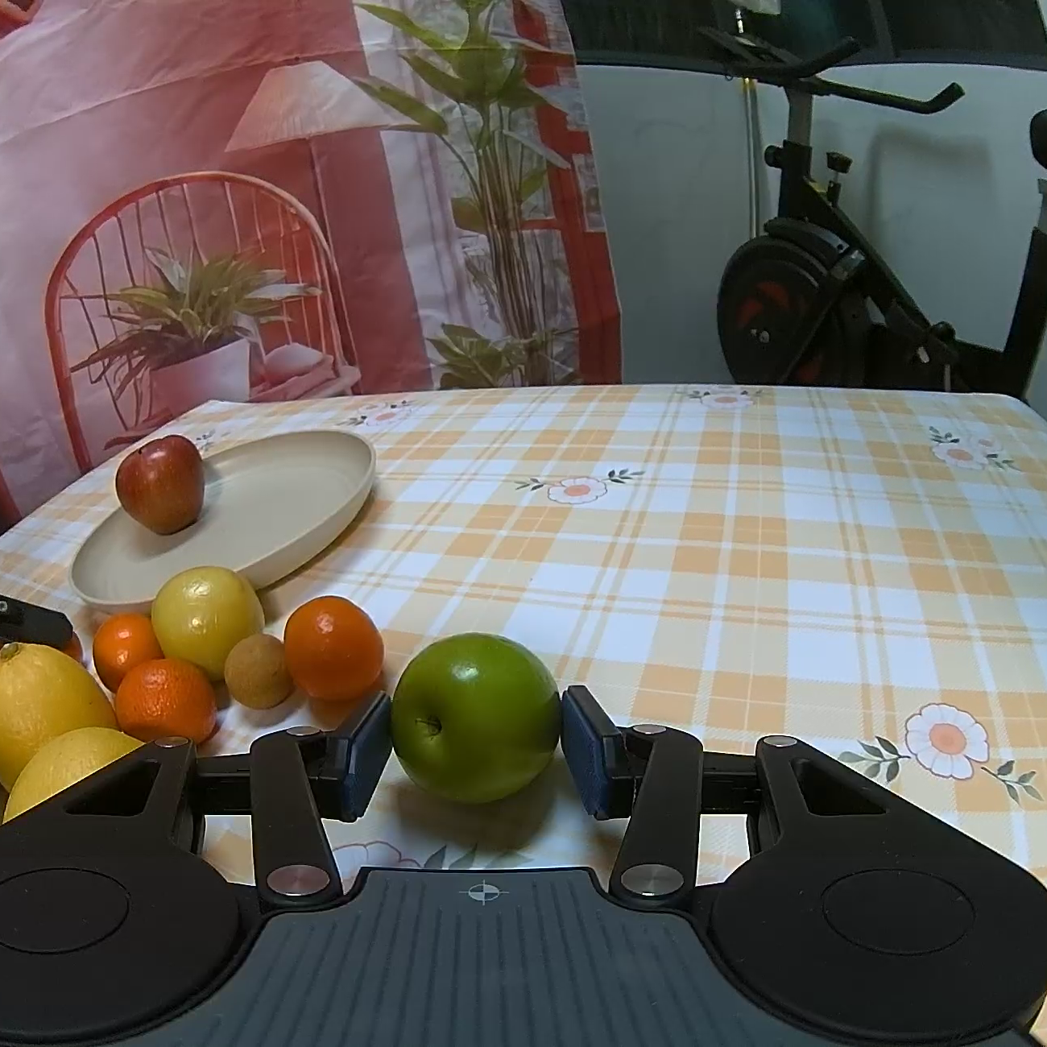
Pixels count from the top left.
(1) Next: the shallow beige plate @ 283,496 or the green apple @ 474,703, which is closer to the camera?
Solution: the green apple
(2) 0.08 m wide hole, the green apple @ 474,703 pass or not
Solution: yes
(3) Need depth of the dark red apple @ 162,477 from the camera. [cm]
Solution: approx. 32.4 cm
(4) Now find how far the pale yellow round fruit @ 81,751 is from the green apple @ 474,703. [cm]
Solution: approx. 11.0 cm
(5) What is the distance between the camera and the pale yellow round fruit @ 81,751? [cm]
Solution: approx. 13.3 cm
